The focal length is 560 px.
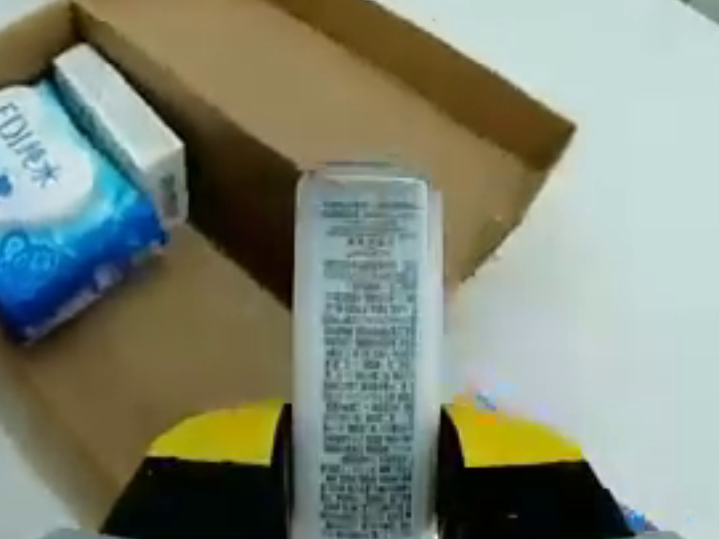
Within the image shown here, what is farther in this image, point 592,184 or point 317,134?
point 592,184

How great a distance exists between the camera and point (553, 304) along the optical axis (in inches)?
13.28

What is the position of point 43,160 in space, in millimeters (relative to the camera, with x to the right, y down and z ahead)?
(-162, -50, 251)

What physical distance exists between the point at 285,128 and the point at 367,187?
0.173 meters

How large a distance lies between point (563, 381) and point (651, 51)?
0.438 m

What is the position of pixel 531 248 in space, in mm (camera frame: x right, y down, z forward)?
(113, -11, 358)

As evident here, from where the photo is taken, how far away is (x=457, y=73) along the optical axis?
0.335 metres

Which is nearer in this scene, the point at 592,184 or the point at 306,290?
the point at 306,290

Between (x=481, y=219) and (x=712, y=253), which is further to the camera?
(x=712, y=253)

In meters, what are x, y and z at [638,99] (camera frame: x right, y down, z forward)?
(0.273, -0.154, 0.478)

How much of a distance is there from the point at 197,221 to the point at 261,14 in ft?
0.513

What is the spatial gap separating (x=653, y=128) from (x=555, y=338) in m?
0.265

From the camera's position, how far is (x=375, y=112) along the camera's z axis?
1.027 feet

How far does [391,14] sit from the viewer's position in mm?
341

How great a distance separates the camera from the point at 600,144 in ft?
1.410

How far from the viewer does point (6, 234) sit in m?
0.235

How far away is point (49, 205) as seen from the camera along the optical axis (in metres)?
0.240

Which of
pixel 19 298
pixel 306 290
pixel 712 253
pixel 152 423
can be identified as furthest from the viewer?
pixel 712 253

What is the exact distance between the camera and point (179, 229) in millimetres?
318

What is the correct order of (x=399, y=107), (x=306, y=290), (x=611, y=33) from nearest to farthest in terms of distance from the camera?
(x=306, y=290)
(x=399, y=107)
(x=611, y=33)

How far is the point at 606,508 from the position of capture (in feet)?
0.246

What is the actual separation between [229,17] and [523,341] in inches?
10.96

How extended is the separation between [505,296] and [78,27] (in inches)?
12.40
